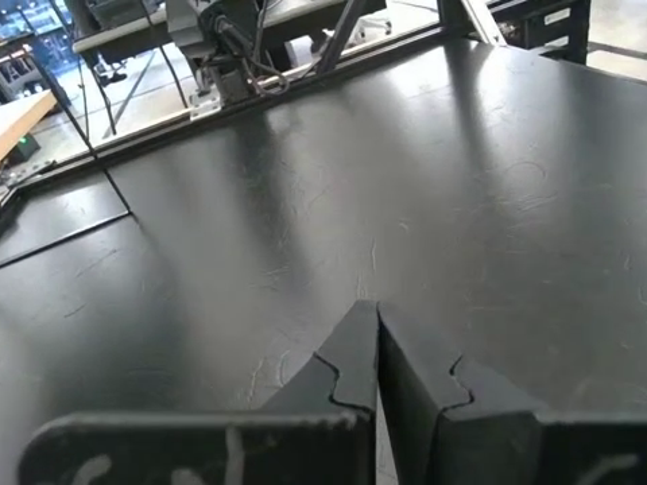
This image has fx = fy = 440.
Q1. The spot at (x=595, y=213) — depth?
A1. Around 269 mm.

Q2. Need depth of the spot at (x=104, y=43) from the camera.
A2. That's 1059 mm.

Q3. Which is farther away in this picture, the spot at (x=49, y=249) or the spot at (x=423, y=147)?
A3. The spot at (x=49, y=249) is farther.

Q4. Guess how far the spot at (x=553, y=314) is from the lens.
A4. Estimated at 219 mm.

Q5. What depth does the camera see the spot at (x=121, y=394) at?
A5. Close to 273 mm.

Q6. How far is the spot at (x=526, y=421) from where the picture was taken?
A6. That's 38 mm.

